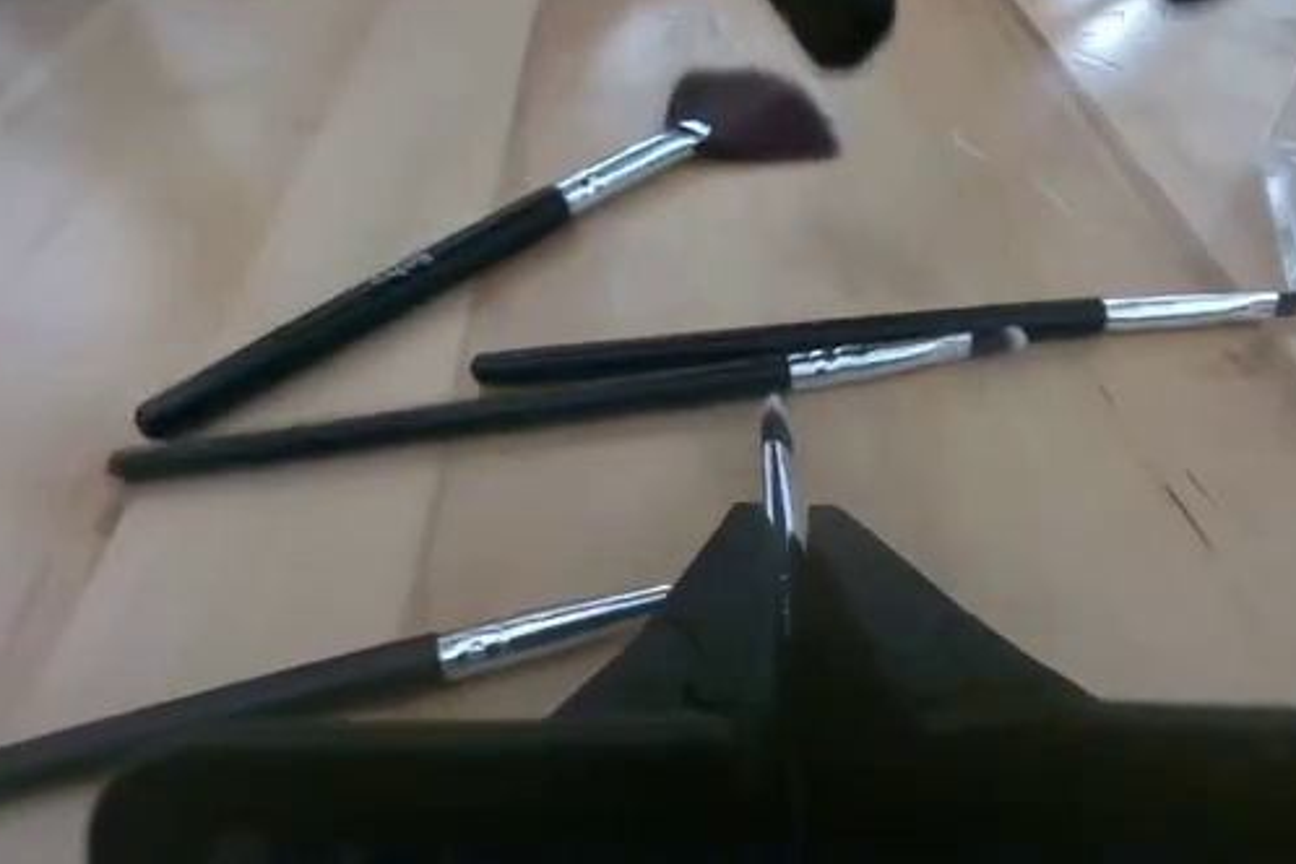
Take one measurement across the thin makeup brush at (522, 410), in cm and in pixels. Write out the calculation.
True size: about 18.4 cm
Opposite edges: (110, 470), (1024, 338)
Apparent size = sqrt((1024 - 110)^2 + (470 - 338)^2) = 923 px
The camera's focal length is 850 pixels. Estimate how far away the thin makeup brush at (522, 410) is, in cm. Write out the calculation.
Distance from the camera = focal length * true size / apparent size = 850 * 18.4 / 923 = 16.9 cm
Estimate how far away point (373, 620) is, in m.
0.143
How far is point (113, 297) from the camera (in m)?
0.203
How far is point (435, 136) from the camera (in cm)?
24.4
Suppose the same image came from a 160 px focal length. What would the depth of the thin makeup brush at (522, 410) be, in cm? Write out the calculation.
Distance from the camera = focal length * true size / apparent size = 160 * 18.4 / 923 = 3.2 cm
